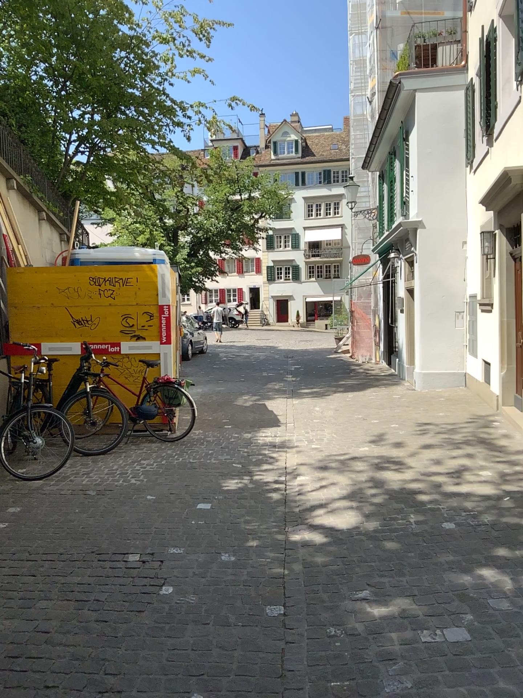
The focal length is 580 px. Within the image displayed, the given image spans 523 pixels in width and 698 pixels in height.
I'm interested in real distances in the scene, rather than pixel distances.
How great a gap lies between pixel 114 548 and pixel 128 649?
45.9 inches

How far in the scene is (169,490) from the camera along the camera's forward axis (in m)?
4.92

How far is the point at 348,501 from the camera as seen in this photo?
14.9ft

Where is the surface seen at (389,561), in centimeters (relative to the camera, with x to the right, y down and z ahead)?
(76, 128, 347)

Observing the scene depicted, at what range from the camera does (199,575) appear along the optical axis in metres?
3.42

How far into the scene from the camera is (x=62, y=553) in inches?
146

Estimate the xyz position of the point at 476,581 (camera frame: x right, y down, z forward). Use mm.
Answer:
(1159, 1265, 3162)

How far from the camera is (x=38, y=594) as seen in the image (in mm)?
3186

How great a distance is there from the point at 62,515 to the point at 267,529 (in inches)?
60.7

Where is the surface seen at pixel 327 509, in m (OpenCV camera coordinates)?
(0.49, 1.23, 4.41)

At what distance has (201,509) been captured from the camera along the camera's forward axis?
14.7ft

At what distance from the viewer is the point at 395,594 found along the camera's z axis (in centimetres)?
308

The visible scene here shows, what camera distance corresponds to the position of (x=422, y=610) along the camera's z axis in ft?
9.50

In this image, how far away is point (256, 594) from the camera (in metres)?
3.19
